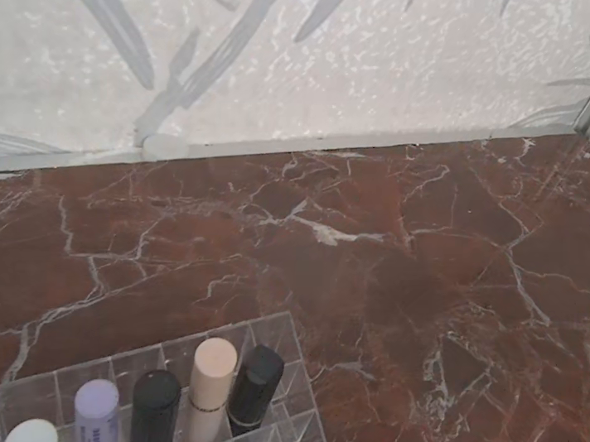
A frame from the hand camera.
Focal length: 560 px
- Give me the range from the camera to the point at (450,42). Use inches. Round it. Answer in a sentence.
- The camera is 23 inches from the point at (450,42).
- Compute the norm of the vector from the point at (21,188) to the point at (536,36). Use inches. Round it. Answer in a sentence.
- That's roughly 22 inches.
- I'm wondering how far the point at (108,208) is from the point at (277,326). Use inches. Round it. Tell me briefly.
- Straight line: 6 inches.
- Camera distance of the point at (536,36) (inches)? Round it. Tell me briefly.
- Maybe 25 inches.
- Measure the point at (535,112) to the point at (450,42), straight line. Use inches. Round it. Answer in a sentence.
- My estimate is 9 inches.
